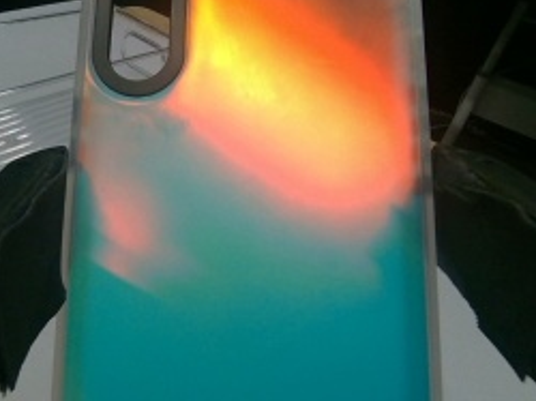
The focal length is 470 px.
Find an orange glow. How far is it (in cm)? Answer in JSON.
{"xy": [305, 108], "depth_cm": 8.8}
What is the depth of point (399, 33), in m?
0.088
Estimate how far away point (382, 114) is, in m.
0.087
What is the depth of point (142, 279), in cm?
8.3
